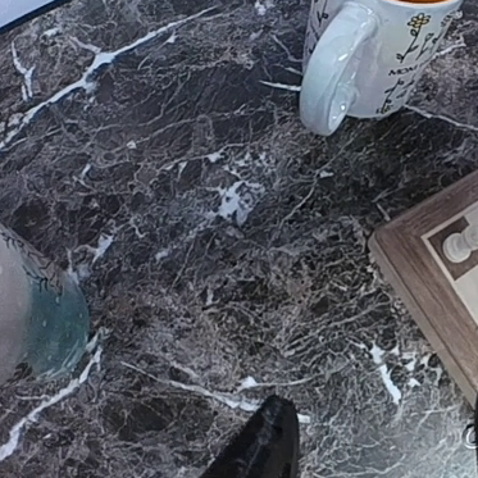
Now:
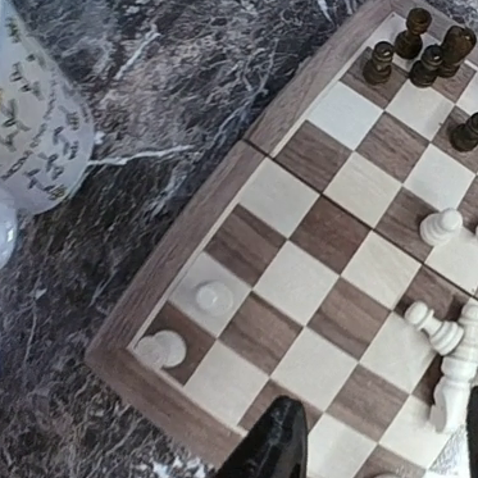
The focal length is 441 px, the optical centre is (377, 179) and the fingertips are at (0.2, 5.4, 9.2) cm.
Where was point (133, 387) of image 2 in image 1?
[414, 268]
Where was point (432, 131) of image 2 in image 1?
out of view
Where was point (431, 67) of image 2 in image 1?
out of view
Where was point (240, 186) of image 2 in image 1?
out of view
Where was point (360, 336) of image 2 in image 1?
out of view
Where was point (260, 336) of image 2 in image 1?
out of view
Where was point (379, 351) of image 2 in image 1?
out of view
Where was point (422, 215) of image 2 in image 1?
out of view
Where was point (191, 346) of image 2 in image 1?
[472, 253]
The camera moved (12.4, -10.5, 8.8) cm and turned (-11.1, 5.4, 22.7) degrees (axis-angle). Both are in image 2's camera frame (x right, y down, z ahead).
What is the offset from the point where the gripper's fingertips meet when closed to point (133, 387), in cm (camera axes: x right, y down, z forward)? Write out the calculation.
Same point in image 1: (414, 268)
Lens distortion: too large to triangulate
Depth by eye ≈ 17.3 cm
Right of the camera ≈ -11.7 cm
Down from the camera ≈ 10.0 cm
From the fingertips = (right, down, depth) - fingertips = (-11.7, 10.0, 17.3) - (0.2, 5.4, 9.2) = (-11.9, 4.6, 8.1) cm
Would closing now pinch that exact spot? no
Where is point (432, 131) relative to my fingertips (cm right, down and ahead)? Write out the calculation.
Same point in image 1: out of view, so can't triangulate
Depth by eye ≈ 24.0 cm
Right of the camera = (x - centre x) · depth / focal length = (432 - 377) · 24.0 / 441 = 3.0 cm
Down from the camera = (y - centre y) · depth / focal length = (131 - 179) · 24.0 / 441 = -2.6 cm
From the fingertips = (right, down, depth) - fingertips = (3.0, -2.6, 24.0) - (0.2, 5.4, 9.2) = (2.8, -8.0, 14.8) cm
Would closing now pinch that exact spot? no
